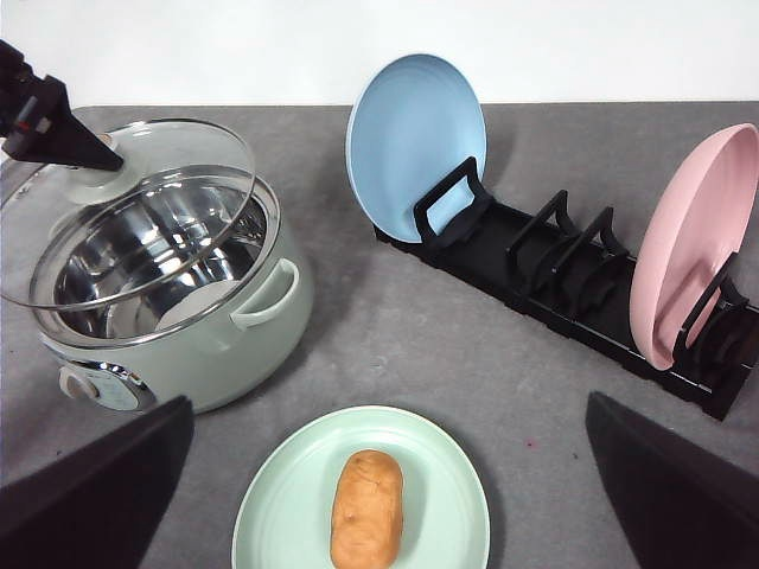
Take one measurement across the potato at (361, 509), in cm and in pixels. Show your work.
Physical size ≈ 5.0 cm
Edge pixels: (333, 509), (401, 509)
Apparent size = 401 - 333 = 68 px
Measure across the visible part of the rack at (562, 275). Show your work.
Physical size ≈ 13.0 cm
Edge pixels: (548, 326), (611, 208)
Apparent size = sqrt((611 - 548)^2 + (326 - 208)^2) = 134 px
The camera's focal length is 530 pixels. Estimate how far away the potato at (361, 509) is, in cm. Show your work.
Distance = focal length * physical size / apparent size = 530 * 5.0 / 68 = 39.0 cm
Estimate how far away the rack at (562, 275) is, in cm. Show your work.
Distance = focal length * physical size / apparent size = 530 * 13.0 / 134 = 51.4 cm
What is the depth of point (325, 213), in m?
0.705
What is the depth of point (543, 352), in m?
0.517
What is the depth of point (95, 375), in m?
0.449
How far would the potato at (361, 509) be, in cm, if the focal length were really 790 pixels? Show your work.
Distance = focal length * physical size / apparent size = 790 * 5.0 / 68 = 58.1 cm
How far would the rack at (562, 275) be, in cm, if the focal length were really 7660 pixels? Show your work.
Distance = focal length * physical size / apparent size = 7660 * 13.0 / 134 = 743.1 cm
